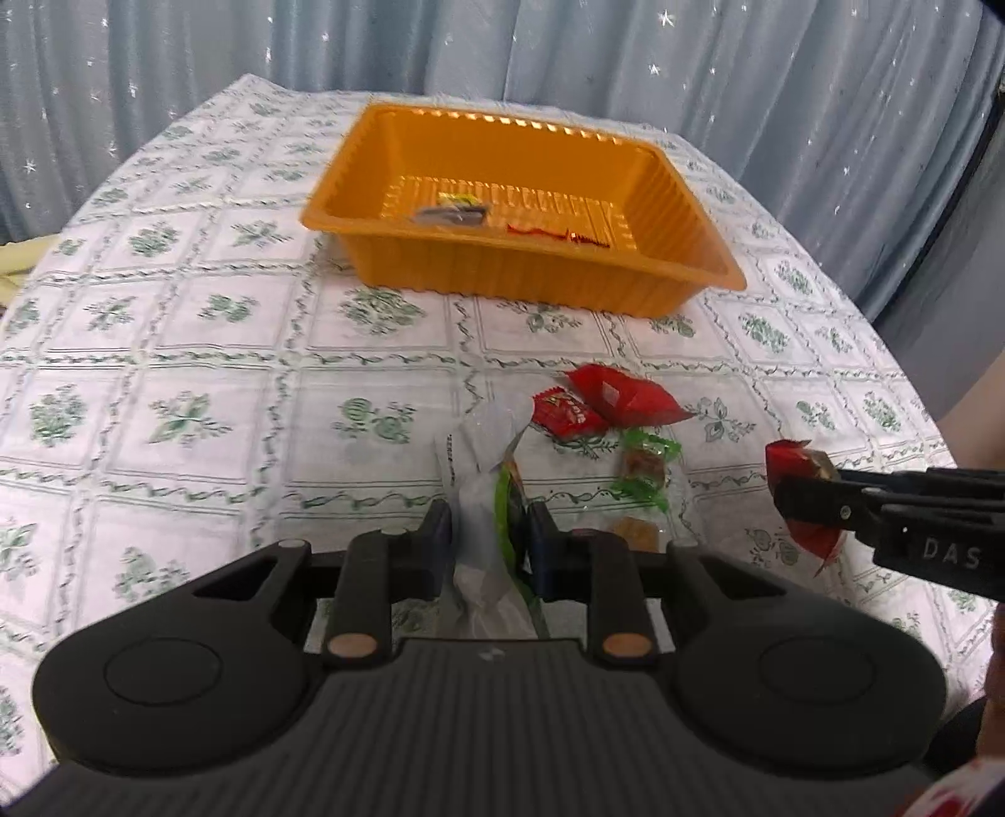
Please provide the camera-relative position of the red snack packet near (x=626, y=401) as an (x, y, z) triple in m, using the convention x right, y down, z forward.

(0.066, 0.002, 0.222)

